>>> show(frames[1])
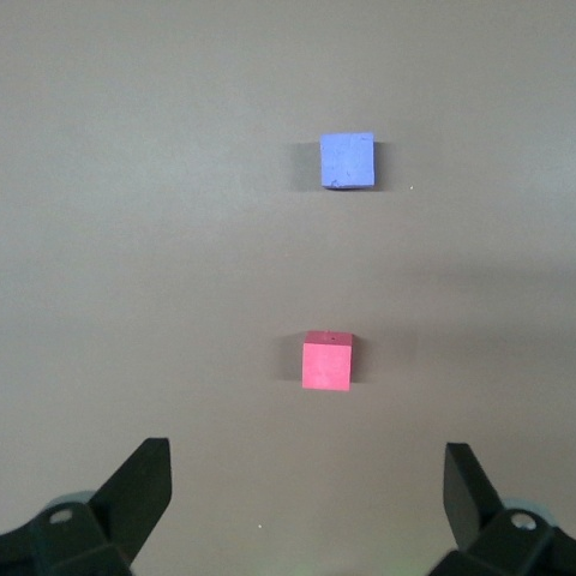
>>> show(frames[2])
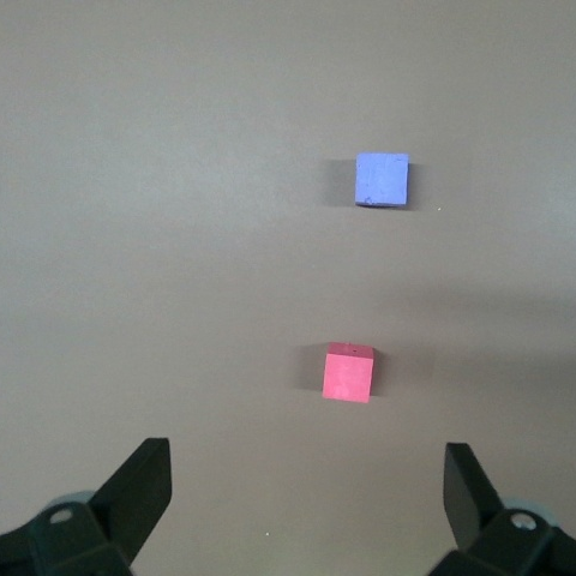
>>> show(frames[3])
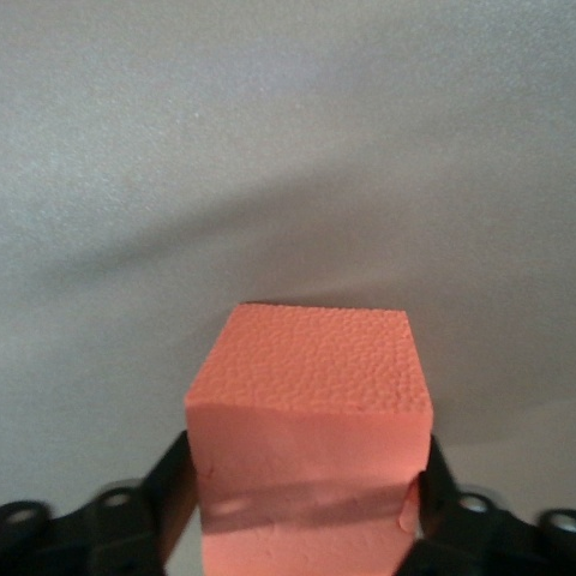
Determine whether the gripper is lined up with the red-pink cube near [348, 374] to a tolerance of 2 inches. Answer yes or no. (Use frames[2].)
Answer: no
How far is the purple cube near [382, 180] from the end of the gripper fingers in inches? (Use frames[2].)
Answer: around 17.3 inches
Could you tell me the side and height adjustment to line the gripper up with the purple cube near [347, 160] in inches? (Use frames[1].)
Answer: right: 0.8 inches, up: 7.1 inches
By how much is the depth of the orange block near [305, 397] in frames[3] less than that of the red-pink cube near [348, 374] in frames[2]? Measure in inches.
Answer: 19.0 inches
